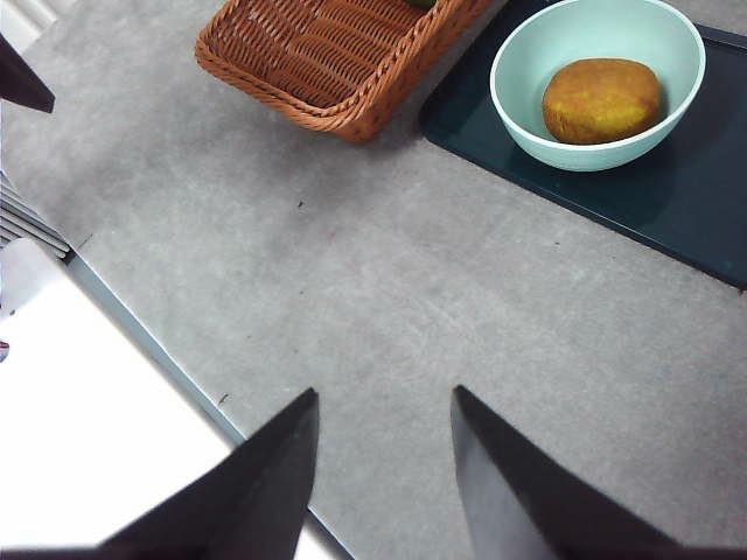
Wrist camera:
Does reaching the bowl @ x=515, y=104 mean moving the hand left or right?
right

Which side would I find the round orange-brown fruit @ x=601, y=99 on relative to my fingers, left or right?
right

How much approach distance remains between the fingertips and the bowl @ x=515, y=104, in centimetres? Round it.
27 cm

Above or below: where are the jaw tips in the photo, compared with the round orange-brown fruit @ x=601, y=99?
below

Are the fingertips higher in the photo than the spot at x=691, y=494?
yes

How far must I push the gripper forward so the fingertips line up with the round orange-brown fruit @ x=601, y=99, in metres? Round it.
0.23 m

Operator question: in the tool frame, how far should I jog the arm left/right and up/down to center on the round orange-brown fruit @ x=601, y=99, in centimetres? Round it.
13 cm right; 6 cm up

